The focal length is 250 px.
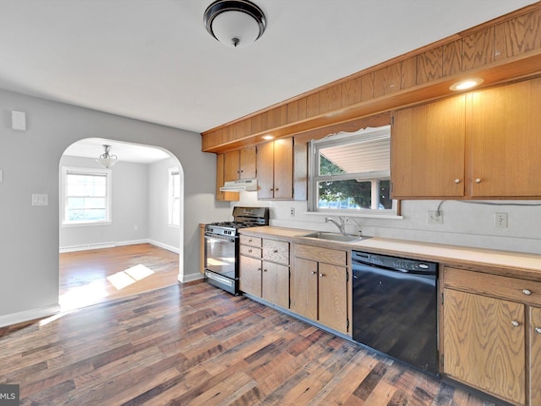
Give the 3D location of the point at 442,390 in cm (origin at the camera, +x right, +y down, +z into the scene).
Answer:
(121, 132, 180)

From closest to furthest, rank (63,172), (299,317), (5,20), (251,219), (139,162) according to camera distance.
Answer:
1. (5,20)
2. (299,317)
3. (251,219)
4. (63,172)
5. (139,162)

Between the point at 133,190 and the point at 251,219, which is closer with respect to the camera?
the point at 251,219

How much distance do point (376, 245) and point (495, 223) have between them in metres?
0.92

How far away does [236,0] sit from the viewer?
1379 millimetres

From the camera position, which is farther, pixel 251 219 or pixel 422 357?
pixel 251 219

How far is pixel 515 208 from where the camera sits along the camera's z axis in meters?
2.01

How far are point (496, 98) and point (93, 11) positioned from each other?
2751 mm

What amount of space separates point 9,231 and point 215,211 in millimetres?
2617

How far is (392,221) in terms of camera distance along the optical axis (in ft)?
8.60

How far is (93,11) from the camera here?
1438mm

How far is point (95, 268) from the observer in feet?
14.8

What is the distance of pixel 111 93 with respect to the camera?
2.54 metres

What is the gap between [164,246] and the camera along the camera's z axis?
21.2ft

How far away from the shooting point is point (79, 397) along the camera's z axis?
1580 millimetres

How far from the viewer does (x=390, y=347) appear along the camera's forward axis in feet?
6.78

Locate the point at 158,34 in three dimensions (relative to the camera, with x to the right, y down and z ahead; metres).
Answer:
(-0.79, -1.17, 1.67)

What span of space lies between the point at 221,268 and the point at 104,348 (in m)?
1.70

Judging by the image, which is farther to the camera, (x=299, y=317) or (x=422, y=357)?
(x=299, y=317)

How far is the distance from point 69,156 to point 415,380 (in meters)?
7.54

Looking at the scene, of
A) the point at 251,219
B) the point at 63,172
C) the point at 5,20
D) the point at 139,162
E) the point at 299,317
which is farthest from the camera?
the point at 139,162

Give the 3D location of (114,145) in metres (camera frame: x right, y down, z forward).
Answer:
(-3.25, -1.18, 4.92)

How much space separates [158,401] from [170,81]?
2609mm
